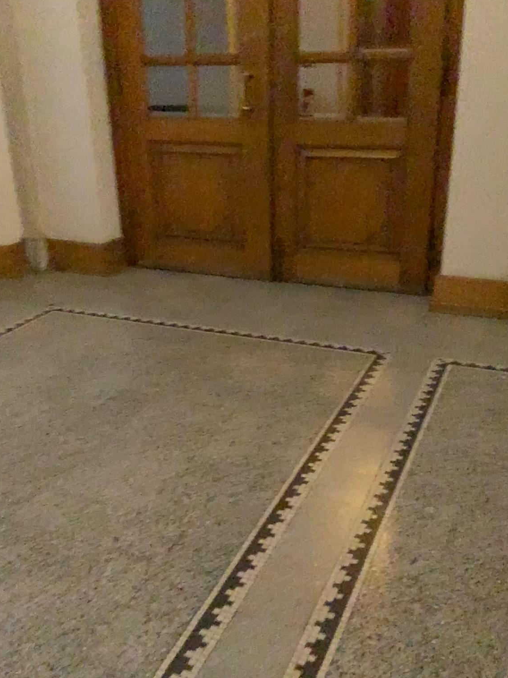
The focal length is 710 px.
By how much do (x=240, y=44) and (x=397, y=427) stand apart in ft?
8.99

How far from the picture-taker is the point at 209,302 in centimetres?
446

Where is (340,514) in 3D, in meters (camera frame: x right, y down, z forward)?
(0.29, 0.59, 2.37)

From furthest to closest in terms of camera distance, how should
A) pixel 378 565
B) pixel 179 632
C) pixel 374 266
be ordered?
pixel 374 266 → pixel 378 565 → pixel 179 632

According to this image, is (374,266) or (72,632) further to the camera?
(374,266)

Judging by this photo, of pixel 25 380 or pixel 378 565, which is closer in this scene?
pixel 378 565

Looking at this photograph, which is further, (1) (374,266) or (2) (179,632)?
(1) (374,266)

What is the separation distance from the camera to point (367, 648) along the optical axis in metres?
1.82

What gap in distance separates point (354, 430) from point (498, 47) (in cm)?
217

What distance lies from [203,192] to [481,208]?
1881 millimetres

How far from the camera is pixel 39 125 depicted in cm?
485

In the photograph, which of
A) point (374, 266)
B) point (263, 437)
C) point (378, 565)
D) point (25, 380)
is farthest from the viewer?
point (374, 266)

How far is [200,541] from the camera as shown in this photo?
225 cm

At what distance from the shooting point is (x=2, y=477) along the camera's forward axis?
104 inches

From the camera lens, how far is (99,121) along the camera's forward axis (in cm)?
490

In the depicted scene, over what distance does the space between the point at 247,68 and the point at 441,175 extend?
4.52 feet

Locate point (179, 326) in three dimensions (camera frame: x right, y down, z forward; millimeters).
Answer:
(-426, -71, 4091)

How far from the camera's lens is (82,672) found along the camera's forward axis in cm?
178

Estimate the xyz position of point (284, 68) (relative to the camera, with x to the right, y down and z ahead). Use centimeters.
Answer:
(18, -166, 437)

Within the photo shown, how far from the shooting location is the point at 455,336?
386 cm

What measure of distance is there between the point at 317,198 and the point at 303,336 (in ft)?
3.66

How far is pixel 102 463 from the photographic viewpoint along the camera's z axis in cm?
270

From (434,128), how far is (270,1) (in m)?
1.24
